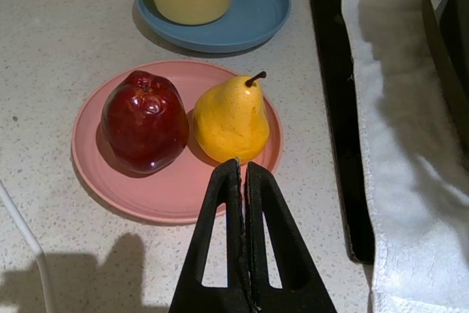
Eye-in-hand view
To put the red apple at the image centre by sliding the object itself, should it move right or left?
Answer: right
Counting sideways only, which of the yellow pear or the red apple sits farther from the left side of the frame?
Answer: the yellow pear
